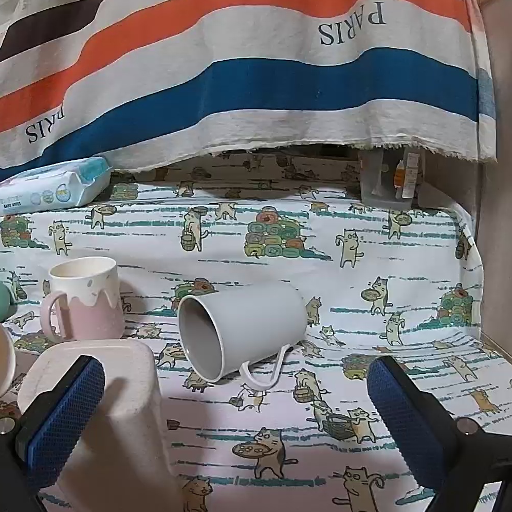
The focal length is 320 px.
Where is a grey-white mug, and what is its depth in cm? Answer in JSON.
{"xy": [245, 330], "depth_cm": 26.8}
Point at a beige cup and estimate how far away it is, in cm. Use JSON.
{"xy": [114, 439], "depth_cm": 10.7}
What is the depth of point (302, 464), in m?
0.184
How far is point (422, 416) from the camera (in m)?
0.068
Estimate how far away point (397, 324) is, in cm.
39.8
